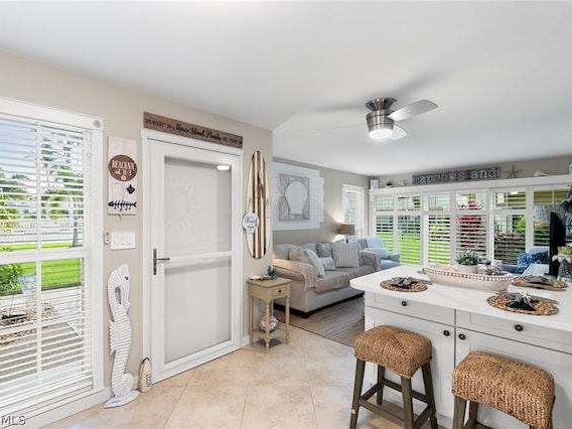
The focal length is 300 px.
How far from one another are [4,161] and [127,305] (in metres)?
1.25

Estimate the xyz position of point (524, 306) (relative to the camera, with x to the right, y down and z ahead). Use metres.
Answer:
(1.23, 0.48, 1.58)

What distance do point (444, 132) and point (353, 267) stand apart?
2.52 m

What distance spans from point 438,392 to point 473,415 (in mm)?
229

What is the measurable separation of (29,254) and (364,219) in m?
6.71

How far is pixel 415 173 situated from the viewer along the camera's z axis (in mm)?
6953

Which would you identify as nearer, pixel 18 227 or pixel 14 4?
pixel 14 4

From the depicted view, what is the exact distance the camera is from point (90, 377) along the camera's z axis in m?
2.11

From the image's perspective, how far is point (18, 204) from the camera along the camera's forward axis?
181cm

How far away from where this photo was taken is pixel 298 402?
2204 millimetres

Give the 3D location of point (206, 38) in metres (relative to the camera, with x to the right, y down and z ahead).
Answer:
(-0.46, -1.02, 1.70)

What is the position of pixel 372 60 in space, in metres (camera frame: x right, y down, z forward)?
(0.56, -1.01, 1.97)

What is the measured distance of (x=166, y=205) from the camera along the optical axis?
2572 millimetres

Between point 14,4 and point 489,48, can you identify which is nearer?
point 14,4

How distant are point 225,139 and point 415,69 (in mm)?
1750

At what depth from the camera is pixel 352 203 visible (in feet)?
23.5

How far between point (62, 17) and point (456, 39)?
2.15 metres

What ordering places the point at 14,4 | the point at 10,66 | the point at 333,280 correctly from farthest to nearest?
the point at 333,280, the point at 10,66, the point at 14,4

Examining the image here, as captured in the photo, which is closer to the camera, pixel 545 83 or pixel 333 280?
pixel 545 83

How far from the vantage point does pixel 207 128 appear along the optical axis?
9.18 ft

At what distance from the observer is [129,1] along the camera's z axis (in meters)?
1.39

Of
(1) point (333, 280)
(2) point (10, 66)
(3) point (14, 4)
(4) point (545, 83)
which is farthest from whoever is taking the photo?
(1) point (333, 280)

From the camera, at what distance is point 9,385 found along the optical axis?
181cm
